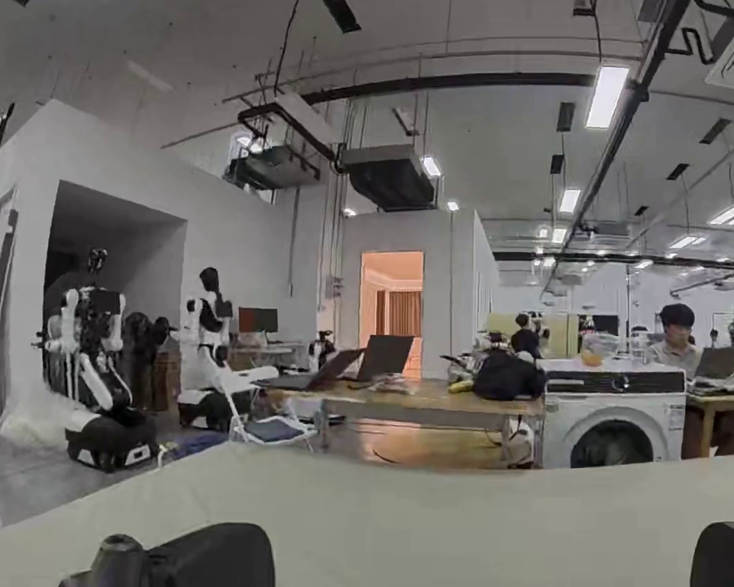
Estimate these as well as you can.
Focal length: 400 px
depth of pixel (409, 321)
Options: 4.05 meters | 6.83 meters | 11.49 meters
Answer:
6.83 meters
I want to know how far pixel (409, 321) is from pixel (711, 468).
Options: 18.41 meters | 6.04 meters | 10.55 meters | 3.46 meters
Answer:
6.04 meters
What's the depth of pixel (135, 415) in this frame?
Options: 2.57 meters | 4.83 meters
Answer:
2.57 meters
